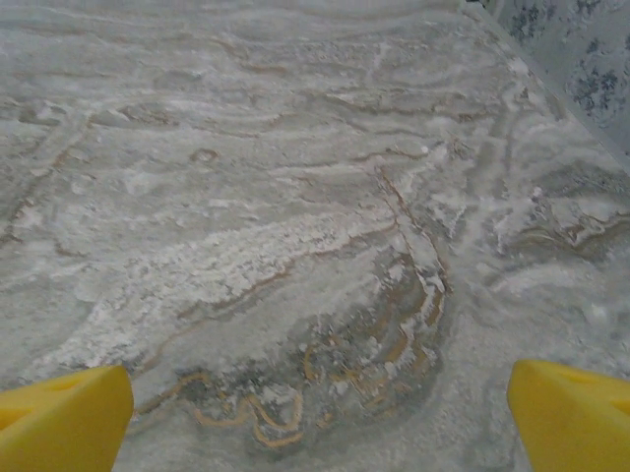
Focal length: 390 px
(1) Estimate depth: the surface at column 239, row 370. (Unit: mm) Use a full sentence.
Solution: The distance between the lens and the surface at column 239, row 370 is 144 millimeters.
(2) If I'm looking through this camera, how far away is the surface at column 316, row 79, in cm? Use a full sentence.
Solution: Seen from the camera, the surface at column 316, row 79 lies at a depth of 25.8 centimeters.
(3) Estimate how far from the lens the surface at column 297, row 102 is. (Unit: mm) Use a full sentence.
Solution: The z-distance from the camera to the surface at column 297, row 102 is 241 millimeters.
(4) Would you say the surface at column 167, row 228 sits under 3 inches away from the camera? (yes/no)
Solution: No
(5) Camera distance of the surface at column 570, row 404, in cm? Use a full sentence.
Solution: The surface at column 570, row 404 has a depth from the camera of 7.3 centimeters.
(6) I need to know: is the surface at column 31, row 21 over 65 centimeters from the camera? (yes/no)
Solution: No
